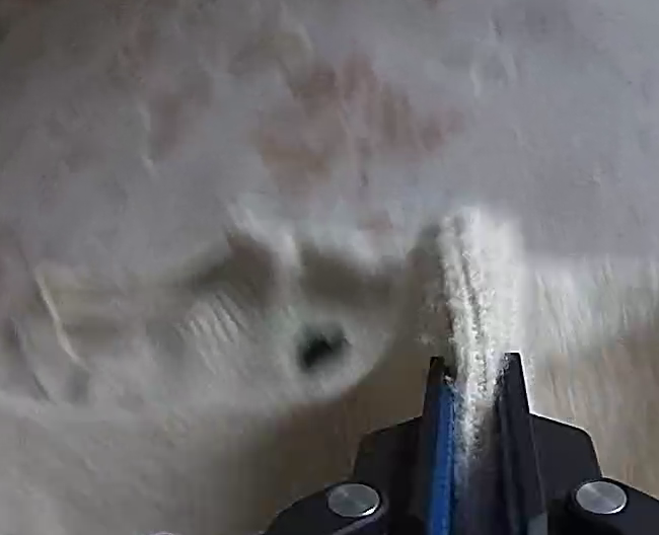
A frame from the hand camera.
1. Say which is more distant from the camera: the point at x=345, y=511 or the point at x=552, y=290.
the point at x=552, y=290
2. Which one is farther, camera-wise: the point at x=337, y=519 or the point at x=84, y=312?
the point at x=84, y=312
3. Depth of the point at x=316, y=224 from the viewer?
about 27.5 cm
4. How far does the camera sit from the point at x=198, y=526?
about 21.0 cm
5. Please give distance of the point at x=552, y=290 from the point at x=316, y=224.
about 13.5 cm
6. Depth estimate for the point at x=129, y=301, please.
about 30.4 cm
